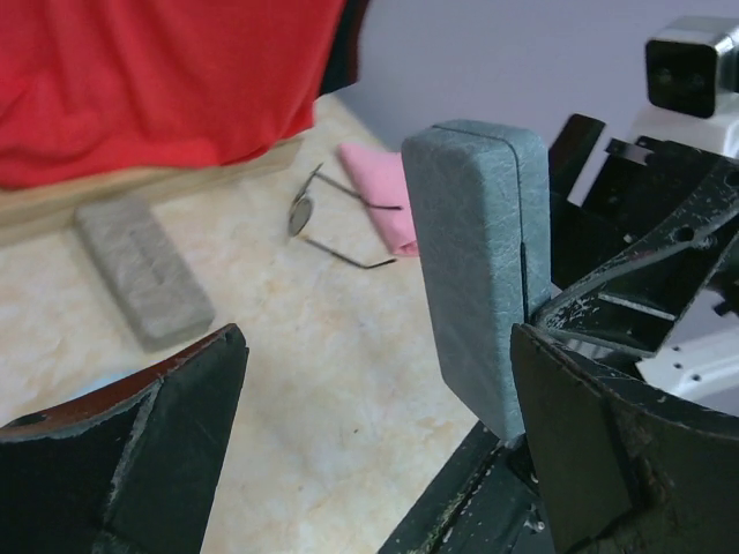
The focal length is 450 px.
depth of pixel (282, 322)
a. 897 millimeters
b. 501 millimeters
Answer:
b.
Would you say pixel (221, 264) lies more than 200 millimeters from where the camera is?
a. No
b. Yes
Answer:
b.
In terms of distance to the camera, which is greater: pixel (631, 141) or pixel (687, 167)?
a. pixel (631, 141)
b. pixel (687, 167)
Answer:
a.
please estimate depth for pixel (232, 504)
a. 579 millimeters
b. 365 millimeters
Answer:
b.
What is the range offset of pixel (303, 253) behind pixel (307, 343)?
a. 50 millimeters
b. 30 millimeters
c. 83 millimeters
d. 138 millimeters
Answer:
c.
